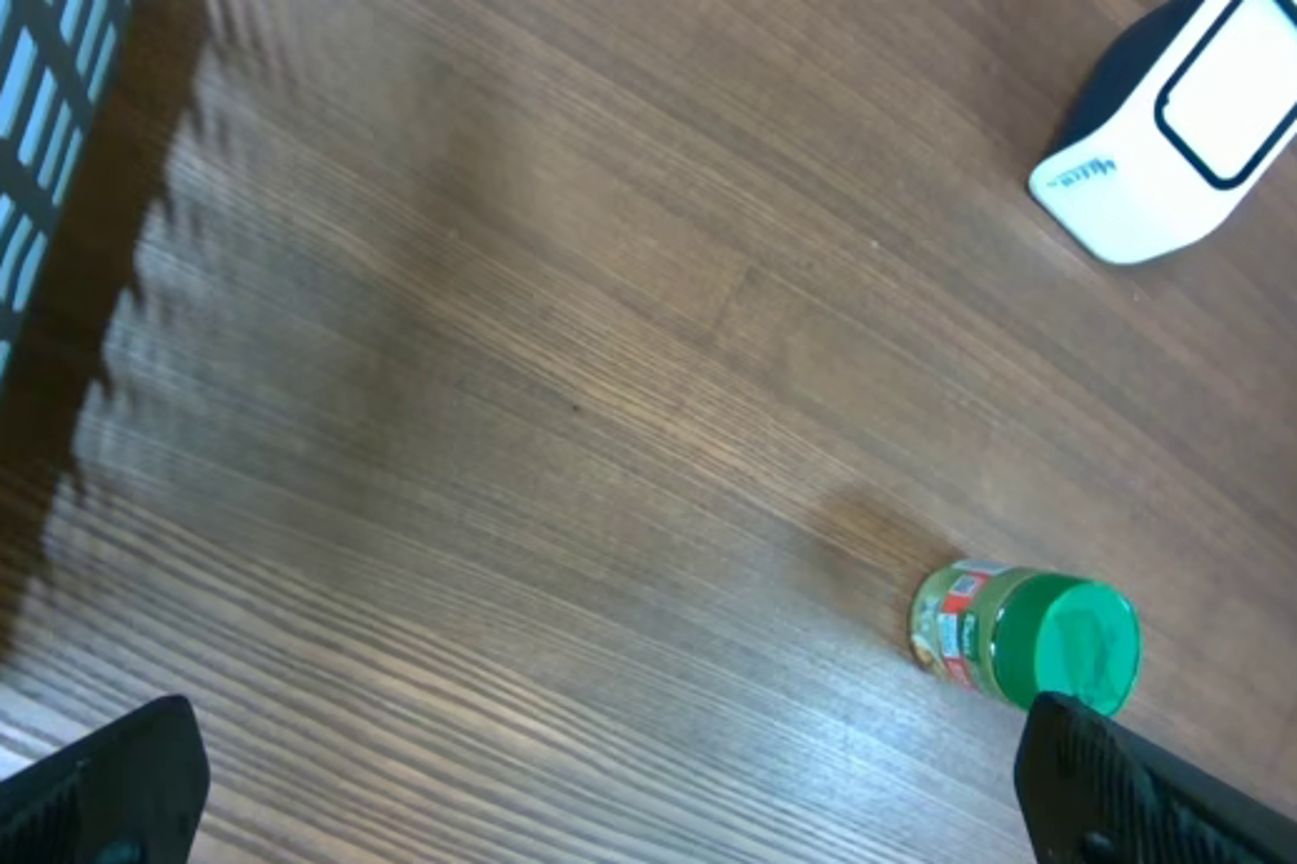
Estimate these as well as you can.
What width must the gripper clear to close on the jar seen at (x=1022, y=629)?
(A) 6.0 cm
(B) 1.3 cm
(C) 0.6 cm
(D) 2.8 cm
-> (A)
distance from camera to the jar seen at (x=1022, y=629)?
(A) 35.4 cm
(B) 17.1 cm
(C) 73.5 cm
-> (A)
